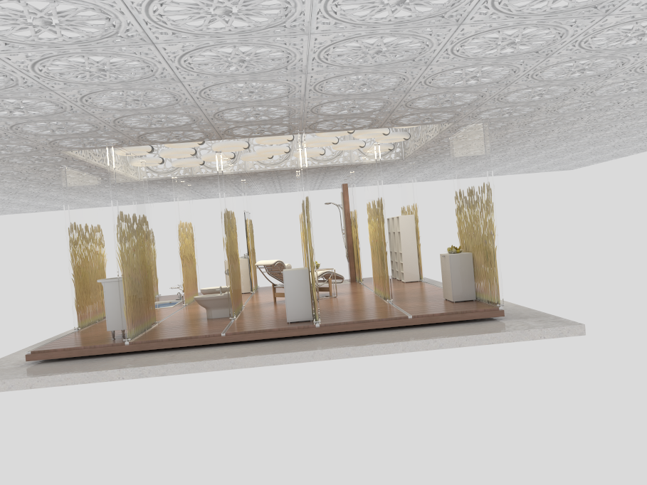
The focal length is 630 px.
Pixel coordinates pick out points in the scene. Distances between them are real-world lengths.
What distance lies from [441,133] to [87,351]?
675 cm

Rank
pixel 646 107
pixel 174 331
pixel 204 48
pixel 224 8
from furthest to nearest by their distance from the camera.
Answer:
pixel 646 107, pixel 174 331, pixel 204 48, pixel 224 8

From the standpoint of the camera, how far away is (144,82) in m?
6.15

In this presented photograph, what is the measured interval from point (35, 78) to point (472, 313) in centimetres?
587

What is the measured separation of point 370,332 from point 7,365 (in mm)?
4765

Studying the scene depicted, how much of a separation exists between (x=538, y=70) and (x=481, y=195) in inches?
89.5

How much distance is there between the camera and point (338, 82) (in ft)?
22.1

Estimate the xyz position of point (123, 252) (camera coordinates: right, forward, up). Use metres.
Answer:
(-2.62, 8.34, -0.13)

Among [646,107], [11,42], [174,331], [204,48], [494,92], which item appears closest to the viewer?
[11,42]

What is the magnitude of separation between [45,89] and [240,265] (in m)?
5.61

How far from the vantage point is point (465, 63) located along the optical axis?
6375mm

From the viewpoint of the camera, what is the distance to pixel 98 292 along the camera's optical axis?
11.2 m

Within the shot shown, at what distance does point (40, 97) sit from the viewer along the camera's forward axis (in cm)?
640

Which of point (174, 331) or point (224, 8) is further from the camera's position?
point (174, 331)

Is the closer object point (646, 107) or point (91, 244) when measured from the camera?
point (646, 107)

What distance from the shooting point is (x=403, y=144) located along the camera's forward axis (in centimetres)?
1471

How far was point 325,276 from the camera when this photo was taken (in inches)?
504

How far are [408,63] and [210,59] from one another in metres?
1.97

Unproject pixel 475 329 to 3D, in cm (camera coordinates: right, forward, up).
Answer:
(191, 791, -110)

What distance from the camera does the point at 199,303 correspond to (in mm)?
10184

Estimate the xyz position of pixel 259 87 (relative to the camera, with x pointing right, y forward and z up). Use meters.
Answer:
(-0.68, 6.70, 1.64)

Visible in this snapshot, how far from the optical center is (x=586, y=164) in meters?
20.6

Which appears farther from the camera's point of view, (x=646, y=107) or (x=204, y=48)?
(x=646, y=107)
